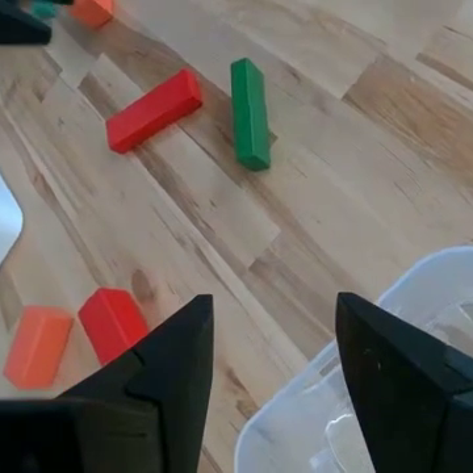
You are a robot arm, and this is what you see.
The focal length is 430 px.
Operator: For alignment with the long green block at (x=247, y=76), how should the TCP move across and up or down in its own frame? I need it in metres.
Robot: left by 0.005 metres and up by 0.057 metres
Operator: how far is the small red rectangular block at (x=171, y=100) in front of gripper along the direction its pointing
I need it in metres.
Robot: 0.259 metres
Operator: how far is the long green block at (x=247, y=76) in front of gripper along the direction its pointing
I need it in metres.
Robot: 0.220 metres
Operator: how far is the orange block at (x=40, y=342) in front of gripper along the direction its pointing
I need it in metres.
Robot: 0.197 metres
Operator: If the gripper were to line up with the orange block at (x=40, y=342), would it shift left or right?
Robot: left
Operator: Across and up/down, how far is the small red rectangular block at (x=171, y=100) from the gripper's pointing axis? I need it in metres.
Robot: left by 0.065 metres and up by 0.039 metres
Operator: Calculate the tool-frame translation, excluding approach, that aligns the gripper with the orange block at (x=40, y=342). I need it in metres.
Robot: left by 0.173 metres and down by 0.144 metres
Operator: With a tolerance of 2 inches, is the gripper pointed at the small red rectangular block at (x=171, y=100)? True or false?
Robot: false
